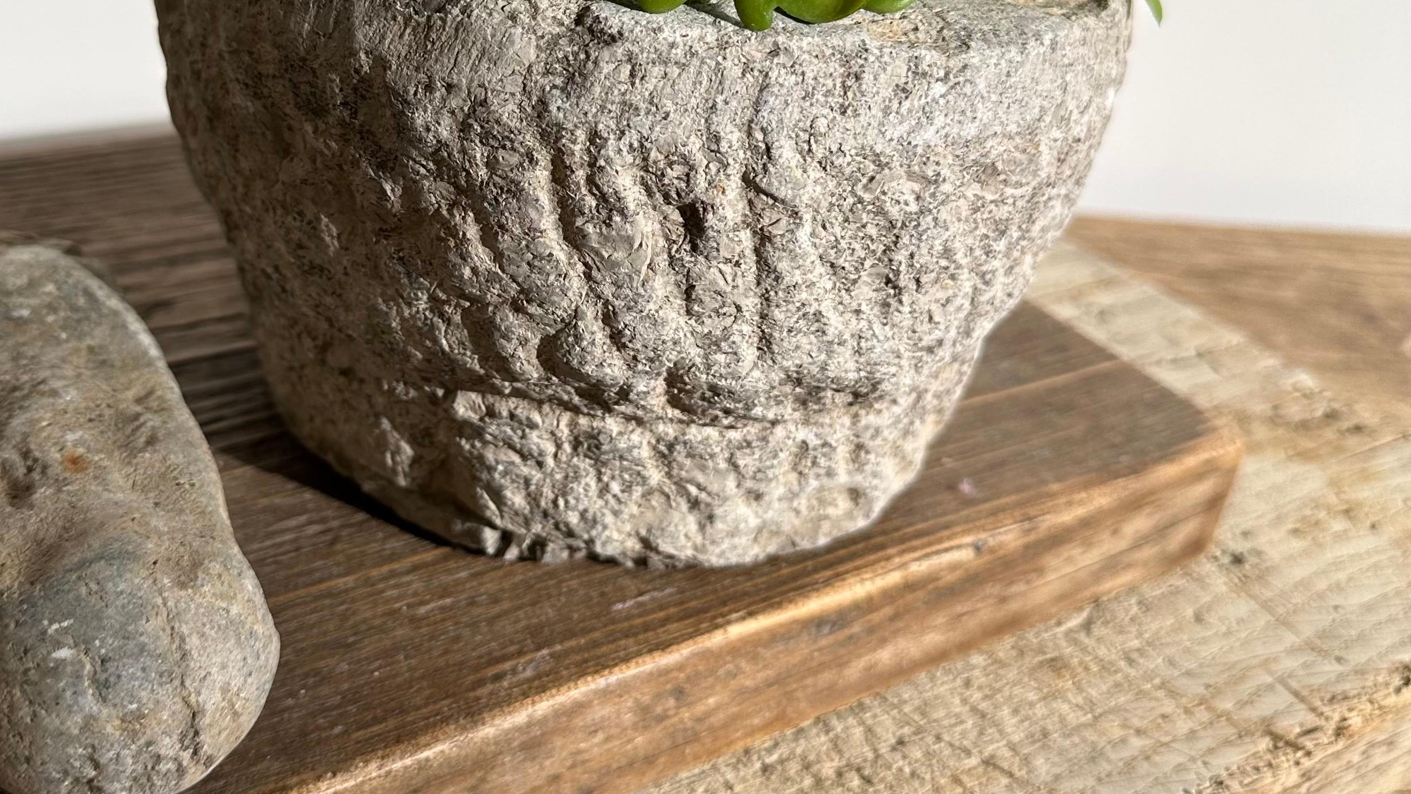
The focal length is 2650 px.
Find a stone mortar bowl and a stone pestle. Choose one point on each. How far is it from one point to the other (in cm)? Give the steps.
Stone mortar bowl: at (612, 222), depth: about 47.4 cm
Stone pestle: at (68, 537), depth: about 47.7 cm
Offset across the image: about 11.3 cm
Depth offset = 47.7 - 47.4 = 0.3 cm
Distance = sqrt(offset across the image^2 + depth offset^2) = sqrt(11.3^2 + 0.3^2) = 11.3 cm
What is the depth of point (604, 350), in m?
0.492
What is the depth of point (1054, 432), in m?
0.606
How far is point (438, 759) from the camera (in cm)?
48.9
